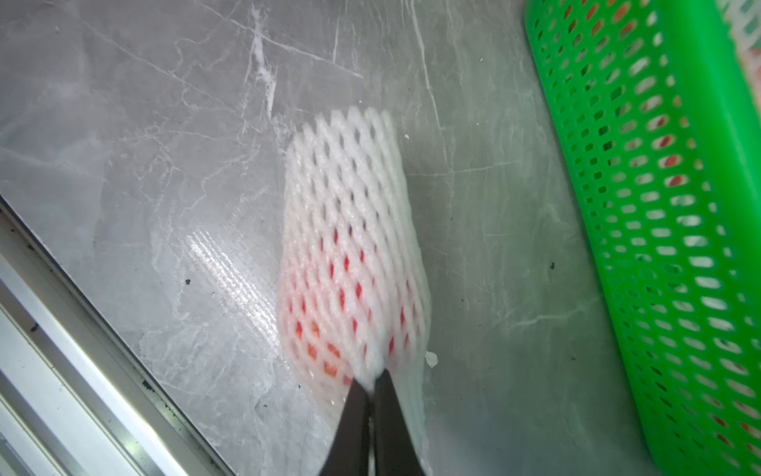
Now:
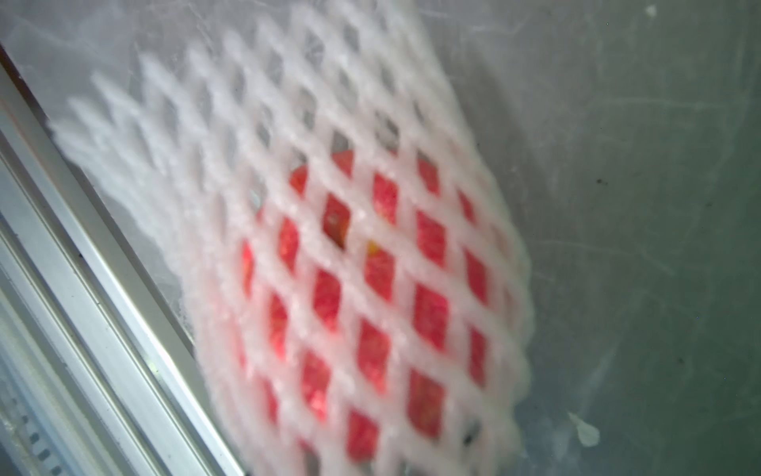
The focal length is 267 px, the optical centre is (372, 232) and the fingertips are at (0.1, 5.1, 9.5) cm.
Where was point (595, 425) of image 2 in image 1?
[433, 352]
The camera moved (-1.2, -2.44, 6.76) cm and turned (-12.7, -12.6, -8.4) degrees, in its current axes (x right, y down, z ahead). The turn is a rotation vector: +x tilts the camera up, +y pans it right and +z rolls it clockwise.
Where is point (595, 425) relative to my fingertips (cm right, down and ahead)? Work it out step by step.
Match in image 1: (433, 352)
Lens distortion: small
Corrected for the turn = (433, 352) rotated by (12.7, 12.6, 8.4) degrees = (477, 304)
Parallax in y = 304 - 425 = -121 px
Pixels from centre = 304 - 232 = 72 px
Depth = (focal length * move down - pixels from centre * move ahead) / parallax = (267 * (-2.44) - 72 * 6.76) / (-121) = (-651.48 - 486.72) / (-121) = -1138.2 / (-121) = 9.4 cm
Right of the camera ≈ 7.9 cm
Down from the camera ≈ 6.4 cm
From the fingertips = (right, down, depth) - fingertips = (7.9, 6.4, 9.4) - (0.1, 5.1, 9.5) = (7.8, 1.3, -0.1) cm
Would closing now pinch that exact spot? no
